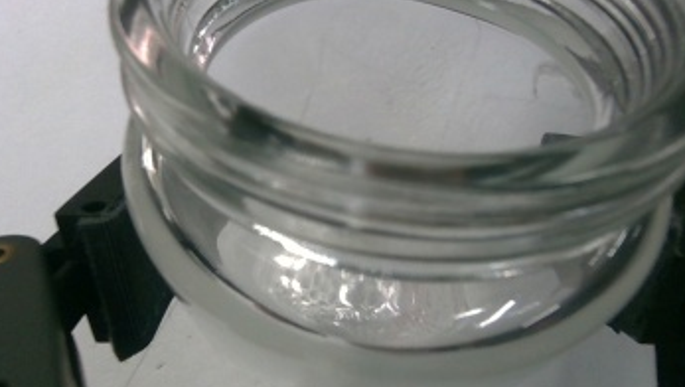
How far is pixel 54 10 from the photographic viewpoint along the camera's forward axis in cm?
30.3

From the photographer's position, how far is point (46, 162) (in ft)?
0.745

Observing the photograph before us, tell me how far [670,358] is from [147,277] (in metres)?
0.100

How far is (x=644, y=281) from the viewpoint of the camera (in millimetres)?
76

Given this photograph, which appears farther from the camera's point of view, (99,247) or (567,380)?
(567,380)

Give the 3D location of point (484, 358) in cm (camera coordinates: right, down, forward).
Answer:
(2.3, 2.6, 6.9)

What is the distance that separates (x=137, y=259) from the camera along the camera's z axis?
80 mm

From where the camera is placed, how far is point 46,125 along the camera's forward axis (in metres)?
0.243

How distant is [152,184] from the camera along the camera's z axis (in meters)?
0.086

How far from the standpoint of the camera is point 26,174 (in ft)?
0.730

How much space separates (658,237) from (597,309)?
0.018 m

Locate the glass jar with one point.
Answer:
(417, 184)

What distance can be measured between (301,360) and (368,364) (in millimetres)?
11

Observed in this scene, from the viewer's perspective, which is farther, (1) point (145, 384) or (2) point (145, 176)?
(1) point (145, 384)

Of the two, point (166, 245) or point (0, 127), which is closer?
point (166, 245)

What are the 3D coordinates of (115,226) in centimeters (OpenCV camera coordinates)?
(-4.0, 0.6, 7.5)

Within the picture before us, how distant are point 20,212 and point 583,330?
0.243m

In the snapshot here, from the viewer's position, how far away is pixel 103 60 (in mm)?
274
